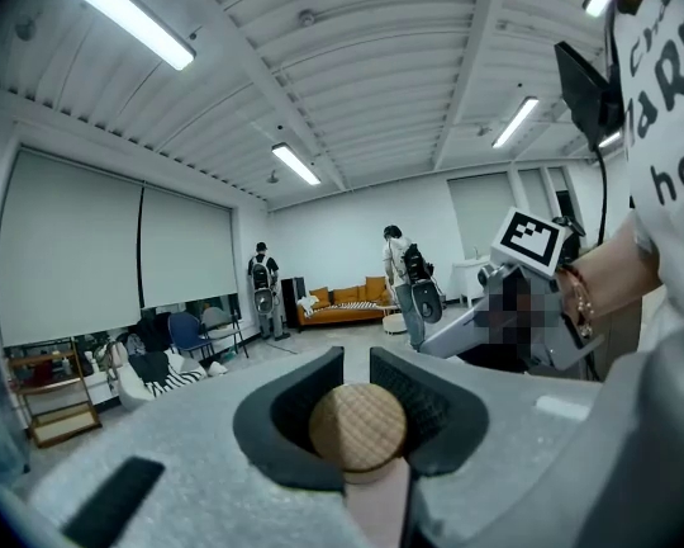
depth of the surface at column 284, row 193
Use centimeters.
397.7 centimeters
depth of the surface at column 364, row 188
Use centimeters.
380.6 centimeters
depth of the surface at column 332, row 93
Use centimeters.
152.9 centimeters
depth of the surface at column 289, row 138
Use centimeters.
220.9 centimeters
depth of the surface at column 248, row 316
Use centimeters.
353.4 centimeters
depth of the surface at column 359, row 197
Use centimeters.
384.4 centimeters
